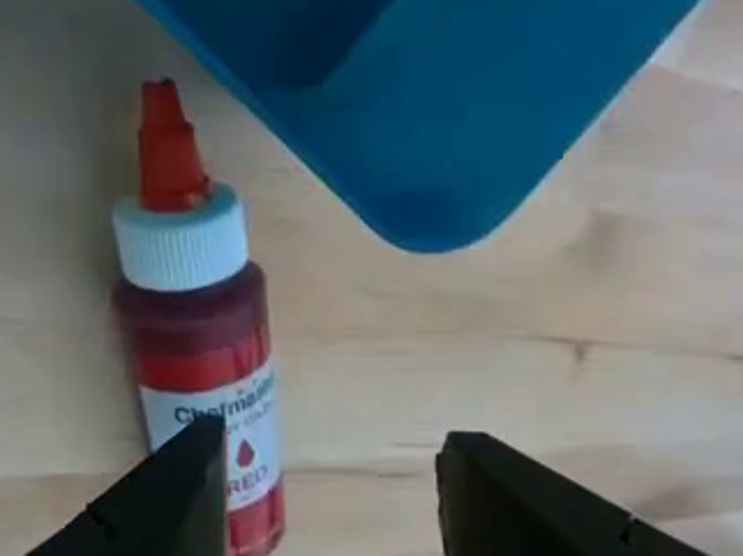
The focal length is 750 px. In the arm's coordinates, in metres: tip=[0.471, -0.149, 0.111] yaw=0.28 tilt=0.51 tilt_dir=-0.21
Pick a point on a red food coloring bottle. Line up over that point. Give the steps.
Red food coloring bottle: pixel (192, 289)
Going straight down, the gripper lands at: (196, 274)
Gap right in the picture ≈ -0.001 m
Gap up in the picture ≈ -0.004 m
Picture right, in the arm's axes = (cos(yaw), sin(yaw)) = (cos(0.28), sin(0.28)) = (0.961, 0.276)
Picture up, in the arm's axes = (-sin(yaw), cos(yaw)) = (-0.276, 0.961)
Move = gap right × picture right + gap up × picture up = -0.001 × (0.961, 0.276) + (-0.004) × (-0.276, 0.961) = (0.000, -0.004) m
Goal = tip + move = (0.471, -0.149) + (0.000, -0.004) = (0.471, -0.153) m
Distance to move = √(0.000² + (-0.004)²) = 0.004 m
Lined up before the move (within 0.02 m)? 0.004 < 0.02, so yes
